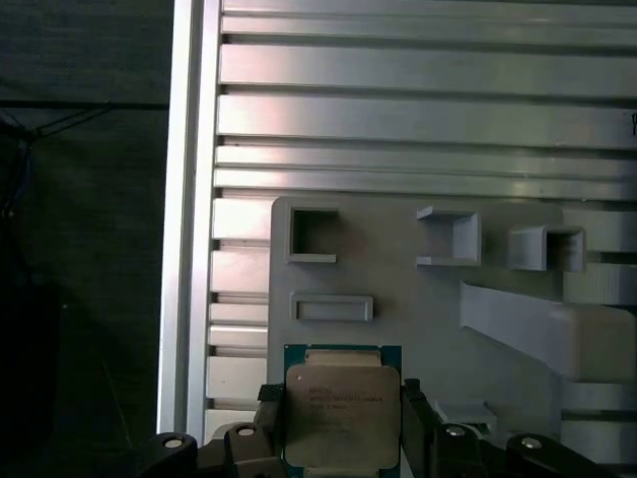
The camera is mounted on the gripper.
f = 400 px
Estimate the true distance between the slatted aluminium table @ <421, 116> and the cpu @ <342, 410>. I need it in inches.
About 9.2 inches.
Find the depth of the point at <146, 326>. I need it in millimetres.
Close to 1143 millimetres.
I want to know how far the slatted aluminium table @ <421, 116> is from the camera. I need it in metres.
Approximately 0.308 metres.
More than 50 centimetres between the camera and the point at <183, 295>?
Nope
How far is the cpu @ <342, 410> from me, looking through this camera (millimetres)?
Roughly 150 millimetres from the viewpoint.
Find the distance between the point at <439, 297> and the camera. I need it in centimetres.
Roughly 29.7 centimetres from the viewpoint.
